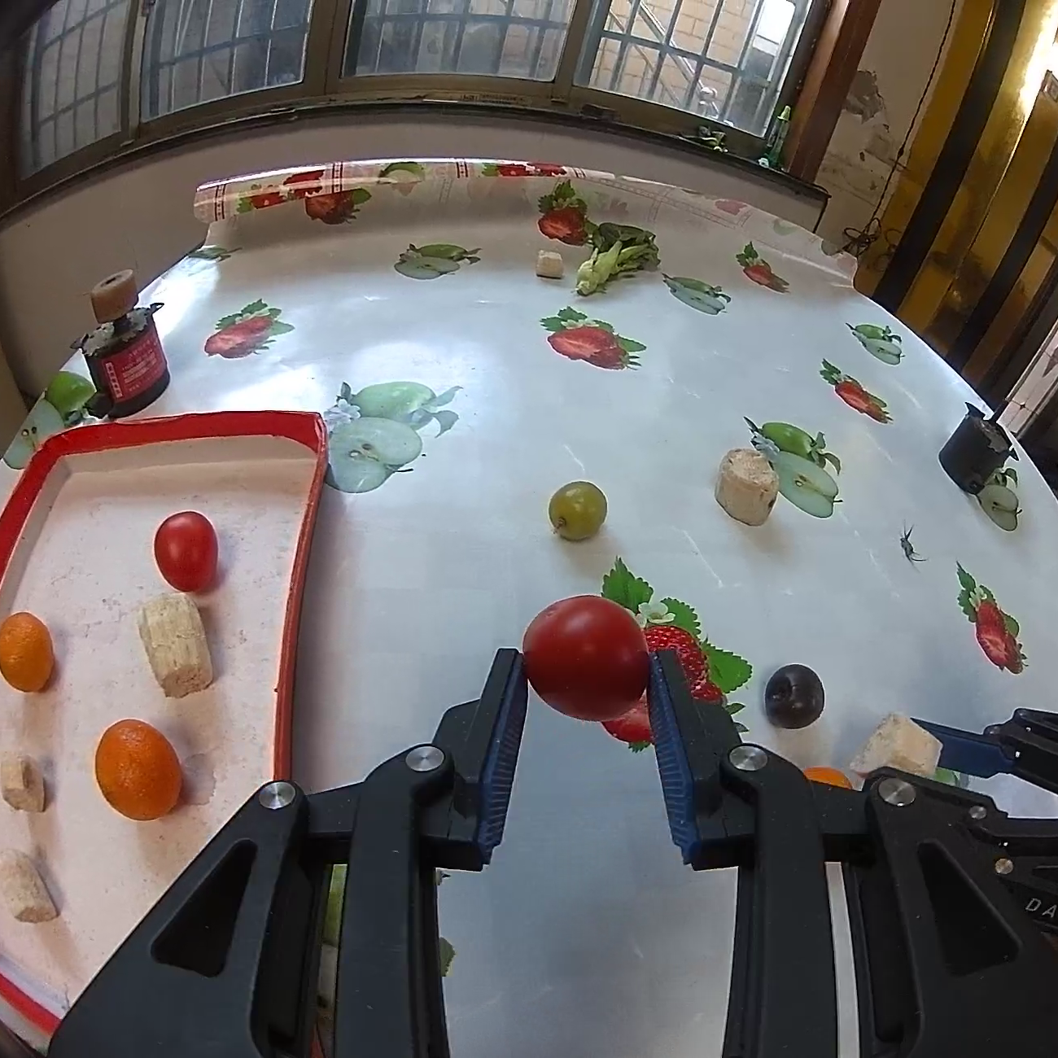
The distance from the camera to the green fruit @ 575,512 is 22.1 centimeters.
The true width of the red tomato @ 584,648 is 3.0 centimeters.
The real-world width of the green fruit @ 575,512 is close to 2.6 centimeters.
